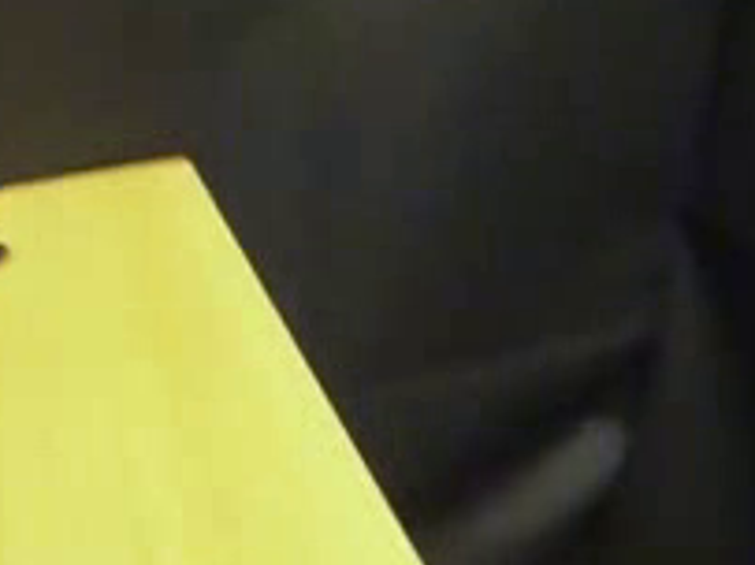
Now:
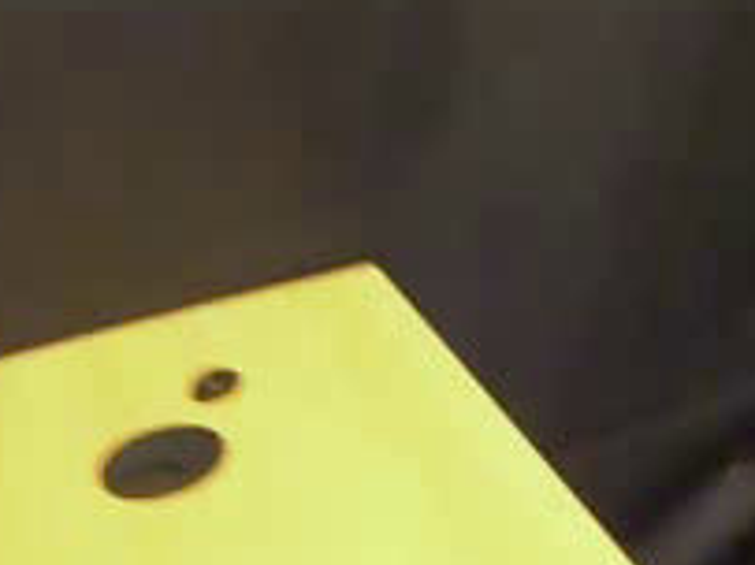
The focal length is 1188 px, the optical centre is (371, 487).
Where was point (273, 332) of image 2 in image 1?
[57, 212]
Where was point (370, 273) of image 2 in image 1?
[178, 165]
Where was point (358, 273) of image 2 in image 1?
[167, 164]
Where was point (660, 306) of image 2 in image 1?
[507, 237]
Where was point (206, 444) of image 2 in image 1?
out of view
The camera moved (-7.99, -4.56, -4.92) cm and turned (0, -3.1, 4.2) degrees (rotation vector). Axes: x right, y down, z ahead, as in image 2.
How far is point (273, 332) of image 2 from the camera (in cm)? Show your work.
In image 1: (57, 212)
Lens distortion: too large to triangulate
Depth by eye ≈ 59.5 cm
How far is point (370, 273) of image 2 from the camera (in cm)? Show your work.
In image 1: (178, 165)
Lens distortion: too large to triangulate
Depth by eye ≈ 64.8 cm
